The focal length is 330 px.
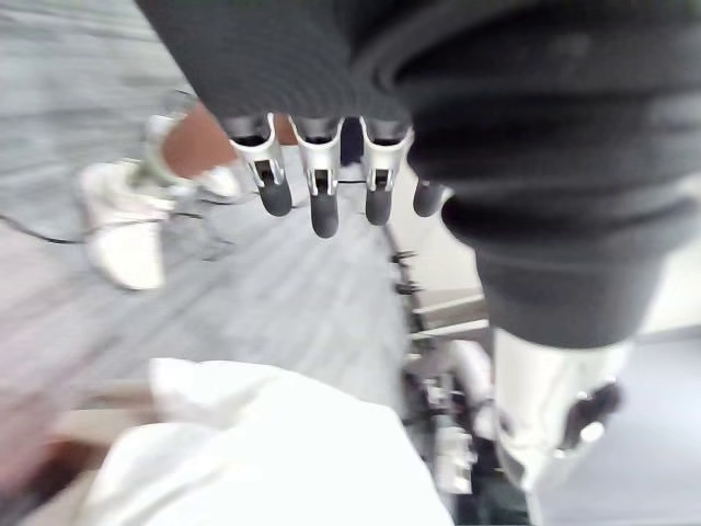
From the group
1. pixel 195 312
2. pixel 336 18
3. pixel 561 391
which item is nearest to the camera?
pixel 336 18

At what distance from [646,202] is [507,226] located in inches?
0.94

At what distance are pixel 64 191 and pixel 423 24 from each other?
0.758 metres

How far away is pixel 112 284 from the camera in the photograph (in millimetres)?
611

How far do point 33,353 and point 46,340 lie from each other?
0.026 metres

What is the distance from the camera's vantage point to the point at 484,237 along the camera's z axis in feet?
0.258

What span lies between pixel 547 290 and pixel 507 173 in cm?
3.4

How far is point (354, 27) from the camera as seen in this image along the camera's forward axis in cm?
6.1

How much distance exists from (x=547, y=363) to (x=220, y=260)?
2.764ft

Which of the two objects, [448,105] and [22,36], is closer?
[448,105]

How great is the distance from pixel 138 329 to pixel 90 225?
209 mm

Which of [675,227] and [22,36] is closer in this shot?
[675,227]

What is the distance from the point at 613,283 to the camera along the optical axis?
74 millimetres

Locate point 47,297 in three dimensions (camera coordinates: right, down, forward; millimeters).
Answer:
(-502, 39, 522)

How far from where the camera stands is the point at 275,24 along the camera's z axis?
6.3 centimetres

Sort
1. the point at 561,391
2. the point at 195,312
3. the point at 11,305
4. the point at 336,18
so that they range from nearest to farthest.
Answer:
the point at 336,18 → the point at 561,391 → the point at 11,305 → the point at 195,312

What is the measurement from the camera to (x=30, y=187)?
0.535 m

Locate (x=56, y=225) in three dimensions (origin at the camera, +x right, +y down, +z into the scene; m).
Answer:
(-0.520, -0.082, 0.558)

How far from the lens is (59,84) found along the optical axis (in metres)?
0.621

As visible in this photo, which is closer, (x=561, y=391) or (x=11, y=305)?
(x=561, y=391)

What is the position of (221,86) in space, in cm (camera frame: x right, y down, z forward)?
(-3.5, -4.6, 8.2)

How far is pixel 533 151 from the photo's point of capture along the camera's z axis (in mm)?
60

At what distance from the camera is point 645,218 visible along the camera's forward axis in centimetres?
6.3
